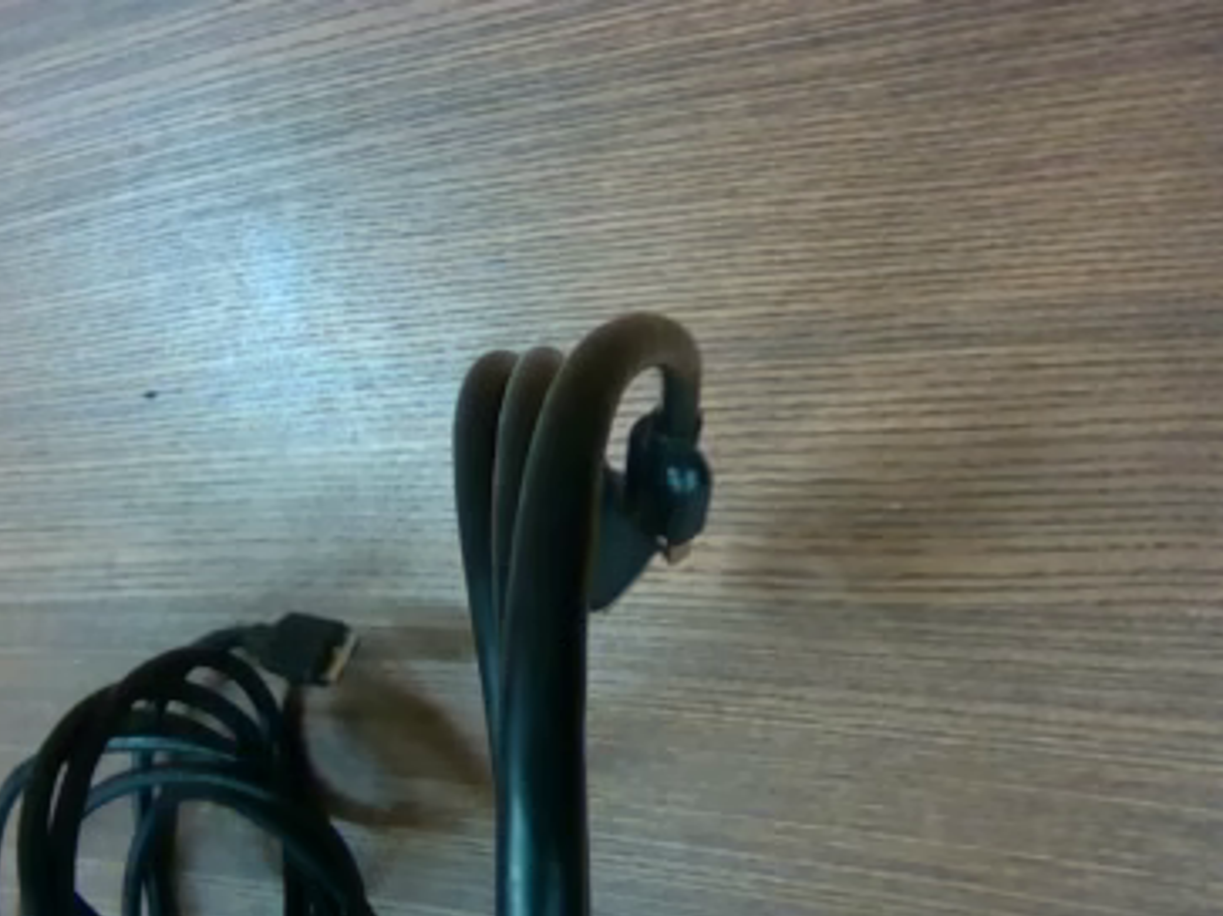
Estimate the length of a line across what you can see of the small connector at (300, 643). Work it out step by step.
True size ≈ 2.3 cm
Edges: (267, 627), (345, 667)
Apparent size = sqrt((345 - 267)^2 + (667 - 627)^2) = 88 px
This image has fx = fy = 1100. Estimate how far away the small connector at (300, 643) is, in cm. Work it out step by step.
Distance from the camera = focal length * true size / apparent size = 1100 * 2.3 / 88 = 28.8 cm
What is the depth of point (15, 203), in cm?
30.9
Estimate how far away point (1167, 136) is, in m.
0.198
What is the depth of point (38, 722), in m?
0.330
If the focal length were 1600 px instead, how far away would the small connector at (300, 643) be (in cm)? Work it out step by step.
Distance from the camera = focal length * true size / apparent size = 1600 * 2.3 / 88 = 41.8 cm
